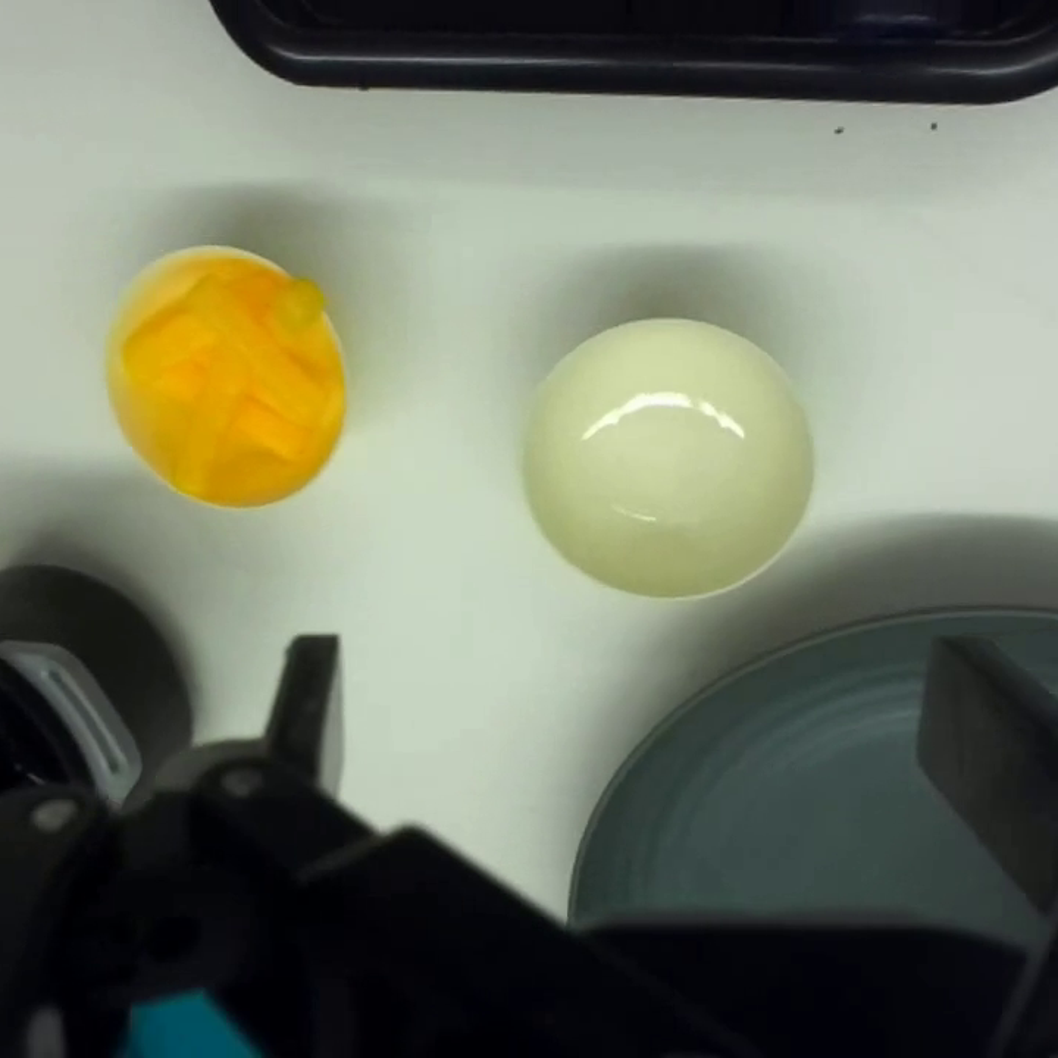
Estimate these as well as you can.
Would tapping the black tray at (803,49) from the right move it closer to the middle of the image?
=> yes
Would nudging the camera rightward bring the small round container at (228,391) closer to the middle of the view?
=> no
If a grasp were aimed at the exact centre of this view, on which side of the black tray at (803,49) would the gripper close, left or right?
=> left
